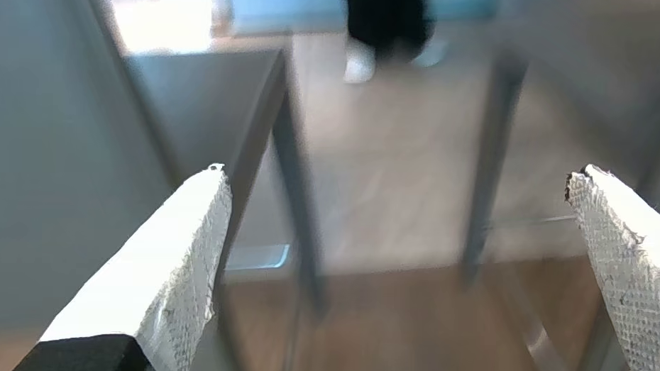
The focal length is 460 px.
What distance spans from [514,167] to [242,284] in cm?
81.2

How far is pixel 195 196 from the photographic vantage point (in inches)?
4.31

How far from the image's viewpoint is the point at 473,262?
91.0 centimetres

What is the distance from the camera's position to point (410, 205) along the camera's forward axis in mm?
1194

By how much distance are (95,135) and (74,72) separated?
28mm

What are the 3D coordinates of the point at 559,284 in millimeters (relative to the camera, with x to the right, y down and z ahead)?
(493, 211, 941)

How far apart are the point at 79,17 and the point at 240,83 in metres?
0.32

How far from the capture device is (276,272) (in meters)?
1.05

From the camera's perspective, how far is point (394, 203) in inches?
47.45

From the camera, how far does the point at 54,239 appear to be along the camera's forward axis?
0.779 ft

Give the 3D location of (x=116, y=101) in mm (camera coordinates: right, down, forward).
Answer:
(-86, -34, 194)

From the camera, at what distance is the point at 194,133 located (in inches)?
16.01

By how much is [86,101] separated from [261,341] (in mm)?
792

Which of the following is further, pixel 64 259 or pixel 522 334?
pixel 522 334

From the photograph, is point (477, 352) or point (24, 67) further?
point (477, 352)

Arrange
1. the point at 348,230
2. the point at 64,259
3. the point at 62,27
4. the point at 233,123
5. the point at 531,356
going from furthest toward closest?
the point at 348,230 → the point at 531,356 → the point at 233,123 → the point at 64,259 → the point at 62,27

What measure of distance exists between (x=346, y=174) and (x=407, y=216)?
0.25 metres

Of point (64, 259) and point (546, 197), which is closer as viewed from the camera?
point (64, 259)

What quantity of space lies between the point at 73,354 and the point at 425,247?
1.04 metres

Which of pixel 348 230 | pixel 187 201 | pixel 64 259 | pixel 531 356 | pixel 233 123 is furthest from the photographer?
pixel 348 230

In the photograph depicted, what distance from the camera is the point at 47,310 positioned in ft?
0.90

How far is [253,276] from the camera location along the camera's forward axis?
3.426 feet

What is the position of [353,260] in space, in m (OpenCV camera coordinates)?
(0.057, 0.174, 1.054)
